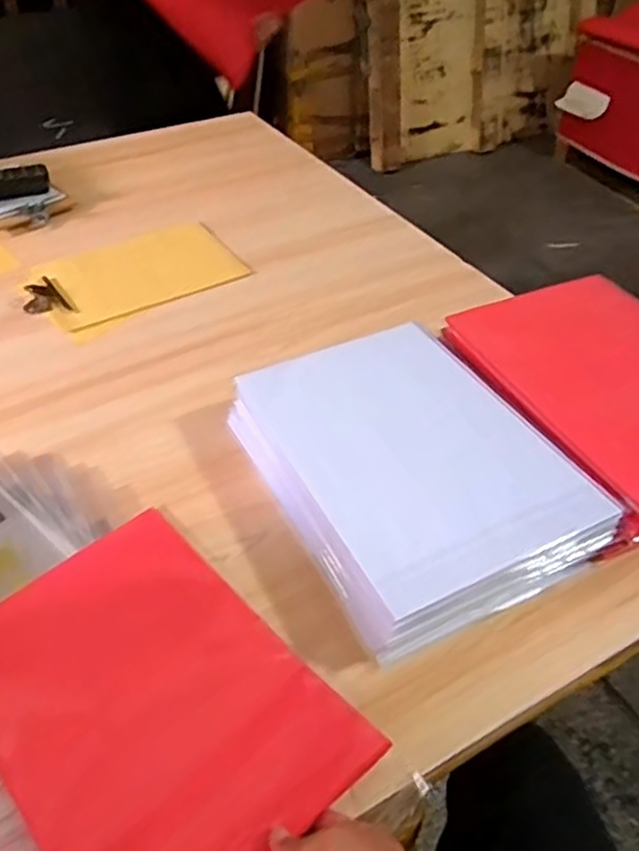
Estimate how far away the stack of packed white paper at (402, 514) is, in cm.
64.8
